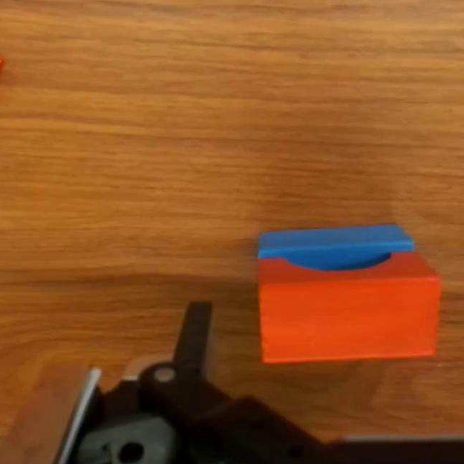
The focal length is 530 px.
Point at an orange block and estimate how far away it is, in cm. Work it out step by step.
Location: (349, 316)
Edges: (260, 310), (438, 303)
Span in the image = sqrt((438 - 260)^2 + (310 - 303)^2) = 178 px
True span: about 6.0 cm
Distance = focal length * true span / span in the image = 530 * 6.0 / 178 = 17.9 cm
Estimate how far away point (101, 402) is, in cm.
11.1
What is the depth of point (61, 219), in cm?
23.0
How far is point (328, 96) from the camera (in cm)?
21.4
